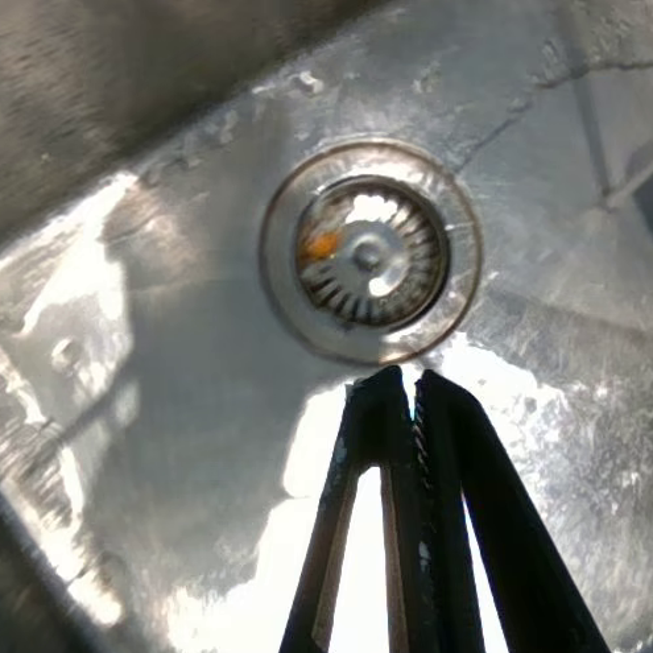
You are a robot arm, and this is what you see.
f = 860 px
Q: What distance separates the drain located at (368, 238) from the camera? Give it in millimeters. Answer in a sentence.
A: The distance from the camera to the drain located at (368, 238) is 450 millimeters.
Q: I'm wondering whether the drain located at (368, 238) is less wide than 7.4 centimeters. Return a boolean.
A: False
